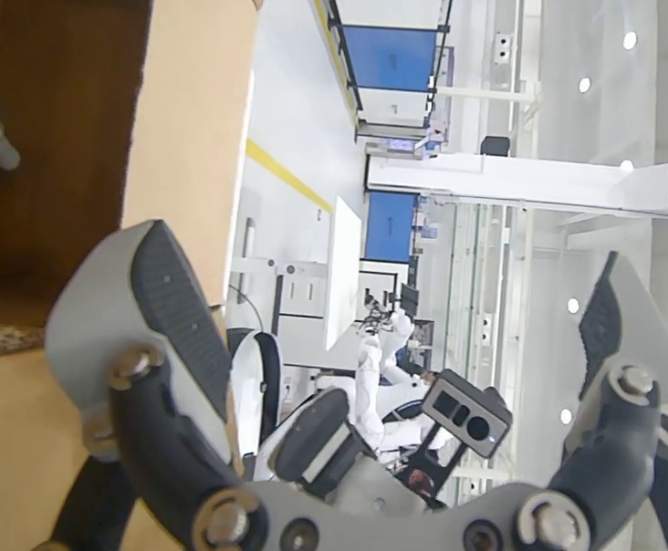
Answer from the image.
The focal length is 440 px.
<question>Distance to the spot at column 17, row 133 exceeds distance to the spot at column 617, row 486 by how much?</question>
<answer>About 26.5 centimetres</answer>
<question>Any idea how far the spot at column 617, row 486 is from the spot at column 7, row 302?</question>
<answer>About 25.7 centimetres</answer>
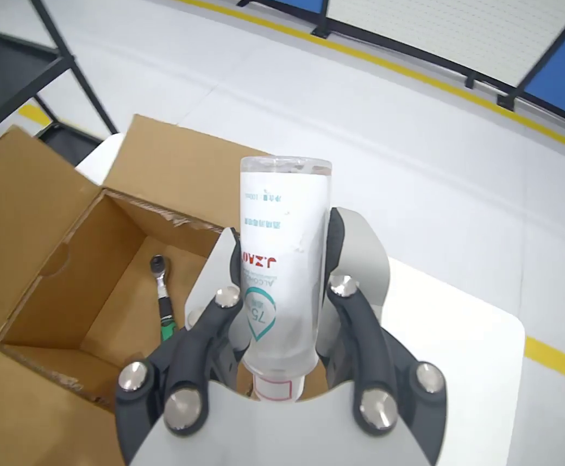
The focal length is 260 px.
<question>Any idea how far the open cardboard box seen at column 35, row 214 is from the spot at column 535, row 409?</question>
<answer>About 162.8 centimetres</answer>
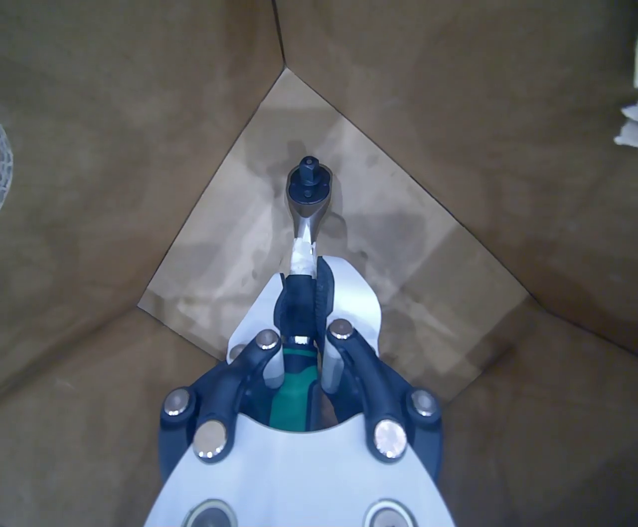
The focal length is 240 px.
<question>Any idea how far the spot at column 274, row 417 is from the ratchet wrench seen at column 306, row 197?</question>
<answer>About 11.0 centimetres</answer>
